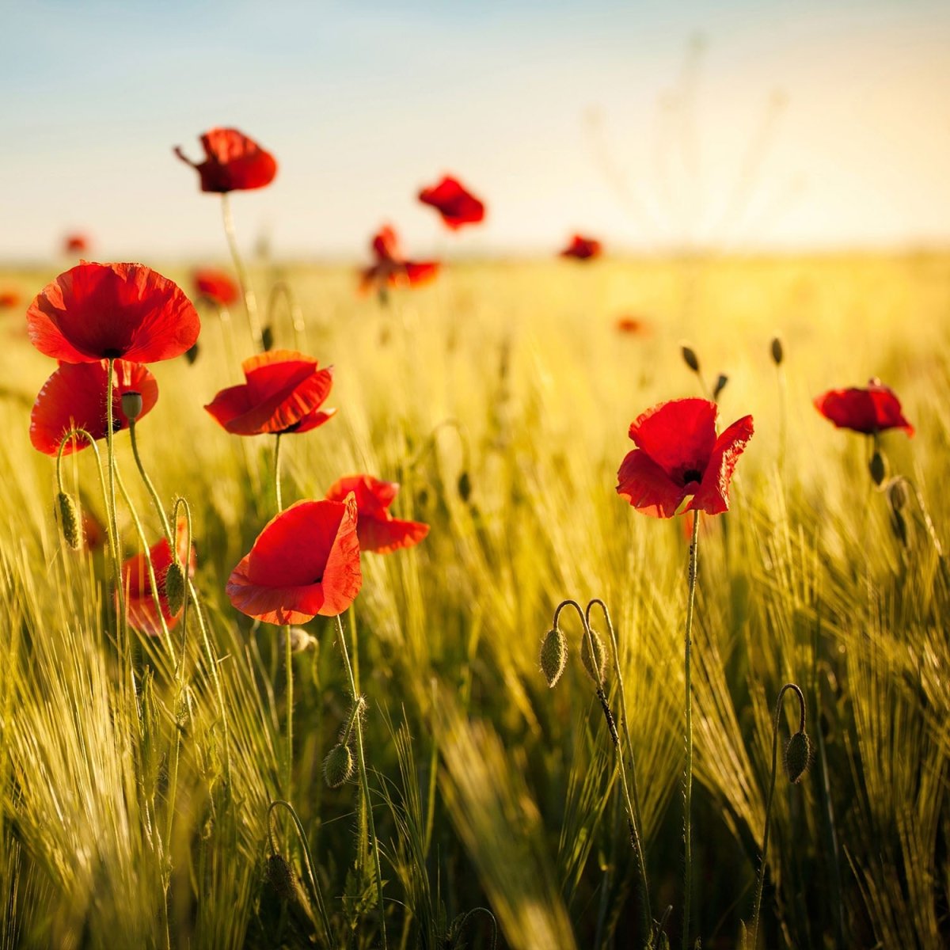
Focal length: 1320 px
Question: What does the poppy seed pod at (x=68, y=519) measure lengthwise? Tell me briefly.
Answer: From one end to the other, the poppy seed pod at (x=68, y=519) is roughly 2.4 centimeters.

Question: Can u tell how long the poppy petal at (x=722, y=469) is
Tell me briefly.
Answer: Measured along its longest side, the poppy petal at (x=722, y=469) is about 3.9 centimeters.

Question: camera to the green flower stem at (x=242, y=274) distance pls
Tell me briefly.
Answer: The green flower stem at (x=242, y=274) sits 71.5 centimeters from the camera.

